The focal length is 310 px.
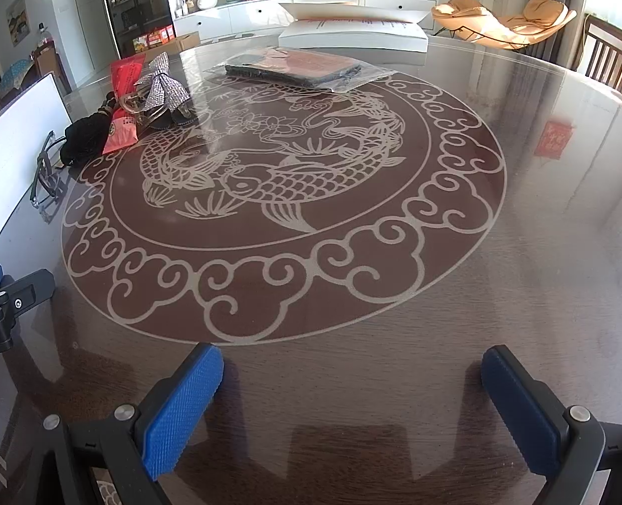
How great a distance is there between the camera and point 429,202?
16.0cm

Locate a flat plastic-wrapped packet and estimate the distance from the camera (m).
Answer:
(305, 67), 0.274 m

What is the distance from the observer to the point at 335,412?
10.3 cm

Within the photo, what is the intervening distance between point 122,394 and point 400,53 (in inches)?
17.58

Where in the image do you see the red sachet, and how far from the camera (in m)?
(123, 115), 0.235 m

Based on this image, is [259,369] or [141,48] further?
[141,48]

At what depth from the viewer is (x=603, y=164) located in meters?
0.18

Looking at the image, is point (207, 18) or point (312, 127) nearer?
point (312, 127)

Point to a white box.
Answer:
[353, 33]

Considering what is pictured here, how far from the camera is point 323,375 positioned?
11.2cm

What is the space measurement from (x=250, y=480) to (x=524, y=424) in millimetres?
95

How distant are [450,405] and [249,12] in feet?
10.08

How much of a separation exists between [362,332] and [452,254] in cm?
6.0

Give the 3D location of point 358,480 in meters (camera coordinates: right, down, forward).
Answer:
(0.014, 0.081, 0.086)

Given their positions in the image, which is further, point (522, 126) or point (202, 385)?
point (522, 126)

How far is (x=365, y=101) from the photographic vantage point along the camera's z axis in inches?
9.41

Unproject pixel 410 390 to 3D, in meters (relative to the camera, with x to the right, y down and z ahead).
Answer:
(0.036, 0.052, 0.104)

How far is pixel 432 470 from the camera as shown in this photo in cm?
8.3

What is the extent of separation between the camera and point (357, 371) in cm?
11.1

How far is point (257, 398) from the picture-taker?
109 mm
